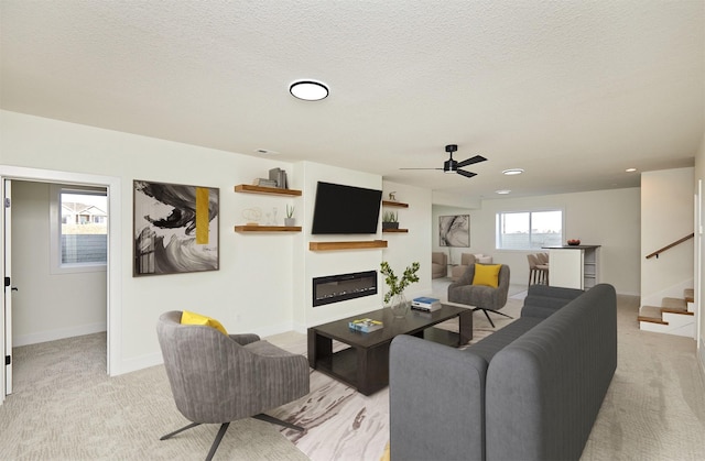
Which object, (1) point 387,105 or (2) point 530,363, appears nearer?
(2) point 530,363

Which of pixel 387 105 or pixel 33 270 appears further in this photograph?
pixel 33 270

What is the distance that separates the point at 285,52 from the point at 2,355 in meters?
3.39

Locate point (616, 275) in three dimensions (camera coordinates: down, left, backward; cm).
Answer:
(101, -588, -734)

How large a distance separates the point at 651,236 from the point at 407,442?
5.58m

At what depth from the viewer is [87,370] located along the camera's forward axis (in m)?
3.35

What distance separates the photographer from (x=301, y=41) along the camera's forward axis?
5.56 feet

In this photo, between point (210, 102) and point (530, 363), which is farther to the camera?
point (210, 102)

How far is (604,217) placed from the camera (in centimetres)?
751

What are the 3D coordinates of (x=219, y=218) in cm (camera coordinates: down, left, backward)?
(-15, 161, -400)

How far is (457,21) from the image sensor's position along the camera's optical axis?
1532 millimetres

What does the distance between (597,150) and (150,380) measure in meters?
5.44

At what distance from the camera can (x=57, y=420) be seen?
2.45 m

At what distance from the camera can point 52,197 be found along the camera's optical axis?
428cm

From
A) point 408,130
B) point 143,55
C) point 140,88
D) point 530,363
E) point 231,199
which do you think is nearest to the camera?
point 530,363

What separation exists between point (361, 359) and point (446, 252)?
8102mm

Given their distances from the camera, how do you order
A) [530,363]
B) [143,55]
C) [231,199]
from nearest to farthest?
[530,363], [143,55], [231,199]

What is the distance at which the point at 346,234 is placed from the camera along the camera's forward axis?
5219mm

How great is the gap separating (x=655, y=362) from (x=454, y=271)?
5.69 meters

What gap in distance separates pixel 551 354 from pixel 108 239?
148 inches

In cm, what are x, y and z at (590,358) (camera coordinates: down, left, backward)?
(83, -154, -213)

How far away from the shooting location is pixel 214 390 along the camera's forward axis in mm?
1938

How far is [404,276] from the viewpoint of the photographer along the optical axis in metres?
3.74
